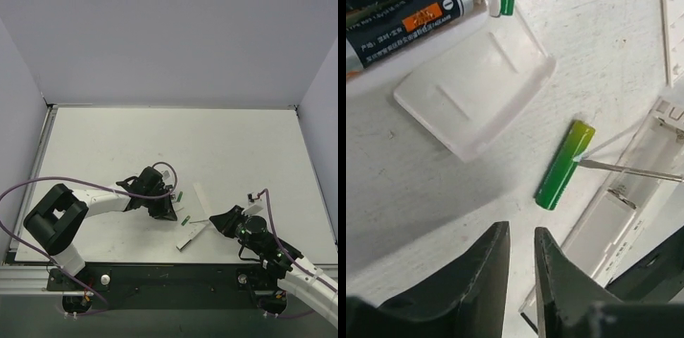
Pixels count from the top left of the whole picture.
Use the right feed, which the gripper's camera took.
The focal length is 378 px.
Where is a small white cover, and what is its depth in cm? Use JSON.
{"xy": [472, 80], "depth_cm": 12.3}
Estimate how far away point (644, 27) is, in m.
0.166
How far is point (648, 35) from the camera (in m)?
0.170
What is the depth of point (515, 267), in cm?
20.0
